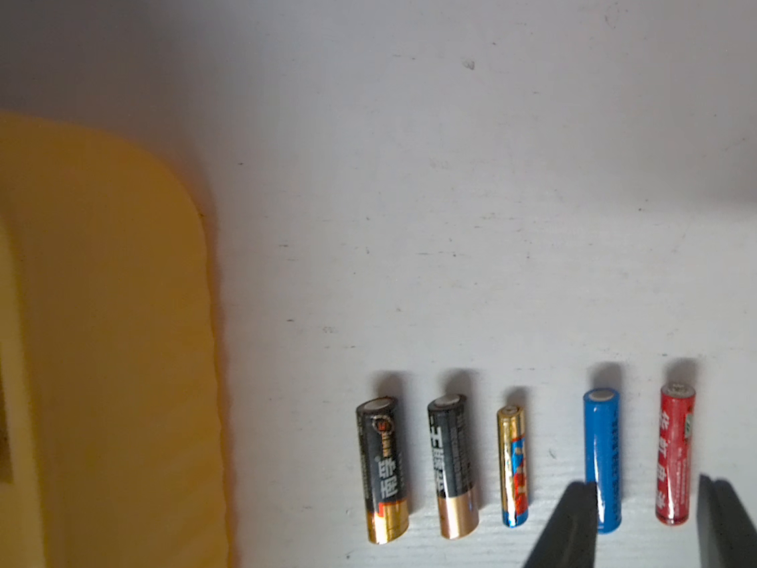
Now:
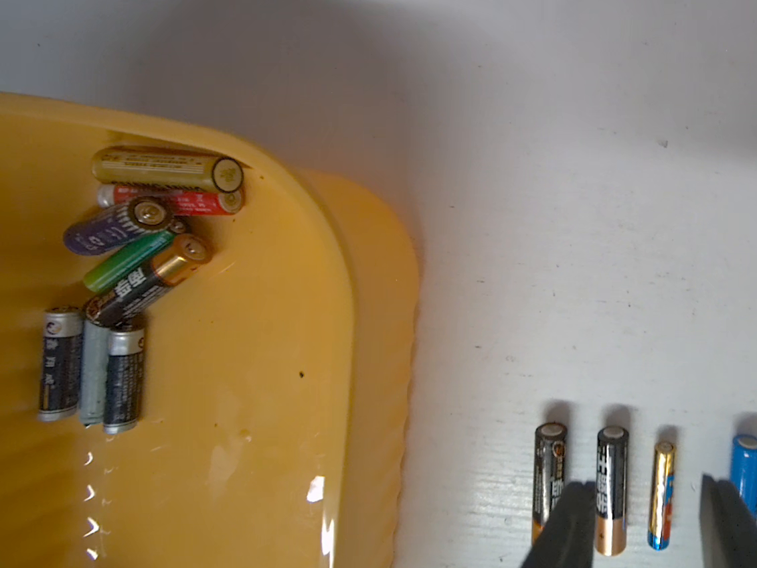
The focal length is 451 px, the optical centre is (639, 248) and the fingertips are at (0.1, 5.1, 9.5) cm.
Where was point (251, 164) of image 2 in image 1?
out of view
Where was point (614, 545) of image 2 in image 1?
[460, 526]
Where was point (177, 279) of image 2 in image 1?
out of view
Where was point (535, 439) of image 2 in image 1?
[357, 416]
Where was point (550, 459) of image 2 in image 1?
[374, 437]
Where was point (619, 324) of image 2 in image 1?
[445, 278]
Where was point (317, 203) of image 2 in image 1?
out of view
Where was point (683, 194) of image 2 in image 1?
[499, 121]
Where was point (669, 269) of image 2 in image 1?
[495, 209]
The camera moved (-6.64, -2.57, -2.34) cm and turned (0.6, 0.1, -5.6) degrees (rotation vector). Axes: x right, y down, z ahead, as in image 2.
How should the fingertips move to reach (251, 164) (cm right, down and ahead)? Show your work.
In image 1: out of view, so can't triangulate
Estimated depth ~ 12.8 cm
Right of the camera ~ -11.0 cm
Down from the camera ~ -2.2 cm
Offset = (right, down, depth) - fingertips = (-11.0, -2.2, 12.8) - (0.1, 5.1, 9.5) = (-11.1, -7.3, 3.3) cm
Would the fingertips close on that exact spot? no
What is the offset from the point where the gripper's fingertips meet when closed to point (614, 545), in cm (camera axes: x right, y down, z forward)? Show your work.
In image 1: (460, 526)
Lens distortion: small
Corrected for the turn = (460, 526) rotated by (-0.6, -0.1, 5.6) degrees = (431, 514)
Shift in x = 431 - 614 = -183 px
Pixels from centre = 431 - 639 = -208 px
Depth = (focal length * move right - pixels from centre * move ahead) / shift = (451 * (-6.64) - (-208) * (-2.34)) / (-183) = (-2994.64 - 486.72) / (-183) = -3481.36 / (-183) = 19.0 cm
Right of the camera ~ -1.1 cm
Down from the camera ~ 11.7 cm
Offset = (right, down, depth) - fingertips = (-1.1, 11.7, 19.0) - (0.1, 5.1, 9.5) = (-1.2, 6.6, 9.5) cm
Would the fingertips close on that exact spot? no
